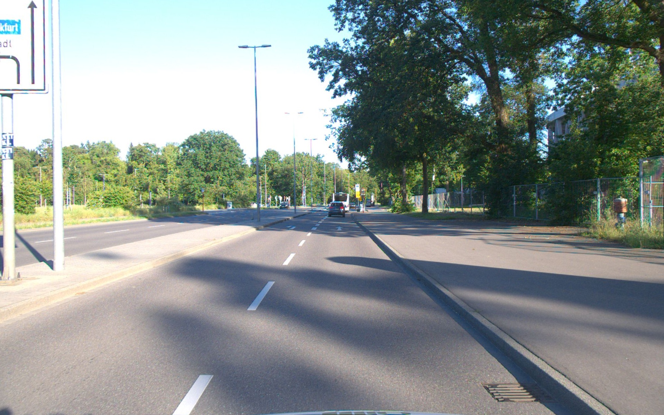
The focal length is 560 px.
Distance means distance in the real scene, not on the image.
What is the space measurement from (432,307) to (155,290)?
4.71m

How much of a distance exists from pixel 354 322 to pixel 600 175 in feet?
75.4

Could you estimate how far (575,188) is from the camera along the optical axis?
1018 inches

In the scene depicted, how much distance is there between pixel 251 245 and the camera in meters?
19.5

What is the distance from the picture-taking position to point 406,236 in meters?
23.1

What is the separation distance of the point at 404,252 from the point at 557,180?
14.5 meters

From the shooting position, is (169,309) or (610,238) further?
(610,238)

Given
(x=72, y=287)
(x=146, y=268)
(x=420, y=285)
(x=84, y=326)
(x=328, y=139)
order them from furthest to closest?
(x=328, y=139), (x=146, y=268), (x=420, y=285), (x=72, y=287), (x=84, y=326)

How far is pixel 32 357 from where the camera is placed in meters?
5.54

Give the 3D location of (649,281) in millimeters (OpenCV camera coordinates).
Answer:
(5178, 1216, 9252)

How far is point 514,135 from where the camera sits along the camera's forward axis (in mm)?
37608

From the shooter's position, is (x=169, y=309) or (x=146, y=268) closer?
(x=169, y=309)

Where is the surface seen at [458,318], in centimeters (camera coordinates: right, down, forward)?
(167, 150, 770)

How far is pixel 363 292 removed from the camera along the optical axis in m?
9.81

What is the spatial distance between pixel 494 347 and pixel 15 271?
9.59 metres

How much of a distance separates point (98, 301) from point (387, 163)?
4239 centimetres

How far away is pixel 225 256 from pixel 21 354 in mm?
10386

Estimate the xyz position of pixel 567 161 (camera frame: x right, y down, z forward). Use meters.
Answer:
(10.35, -1.83, 25.10)

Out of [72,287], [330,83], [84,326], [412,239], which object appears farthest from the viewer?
[330,83]

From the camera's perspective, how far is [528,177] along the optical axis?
3446cm

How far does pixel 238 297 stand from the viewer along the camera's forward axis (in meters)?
9.14

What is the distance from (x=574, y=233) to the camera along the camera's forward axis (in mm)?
19954

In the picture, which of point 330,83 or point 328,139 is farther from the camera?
point 328,139
